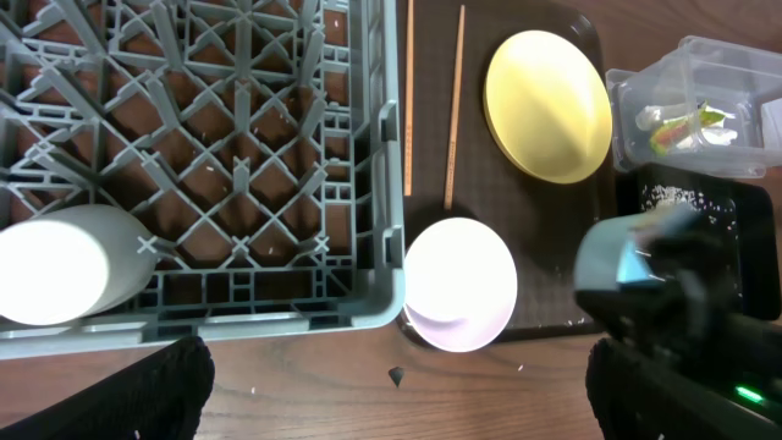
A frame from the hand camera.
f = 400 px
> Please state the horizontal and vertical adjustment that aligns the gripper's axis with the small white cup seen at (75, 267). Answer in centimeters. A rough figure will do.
left 17cm, down 4cm
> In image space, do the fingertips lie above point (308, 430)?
yes
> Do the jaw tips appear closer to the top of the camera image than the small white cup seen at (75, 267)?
no
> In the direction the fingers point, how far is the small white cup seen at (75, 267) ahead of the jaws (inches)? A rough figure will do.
around 4in
